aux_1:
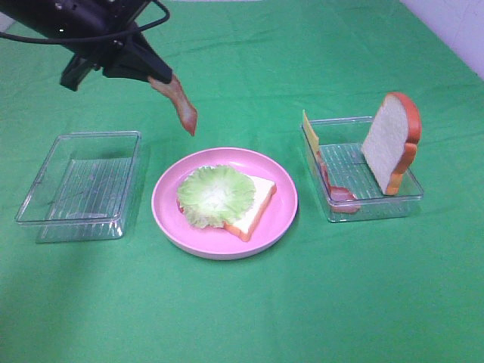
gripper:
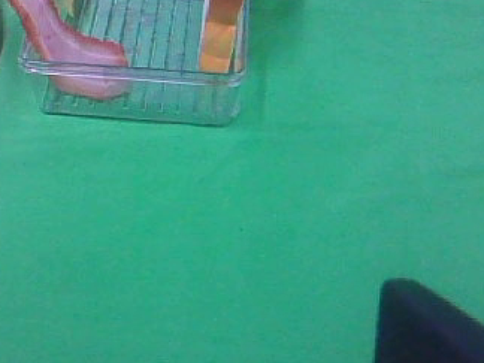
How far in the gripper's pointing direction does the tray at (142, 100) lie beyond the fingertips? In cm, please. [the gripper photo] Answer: The approach-axis offset between the TCP and the tray at (142, 100) is 33.6 cm.
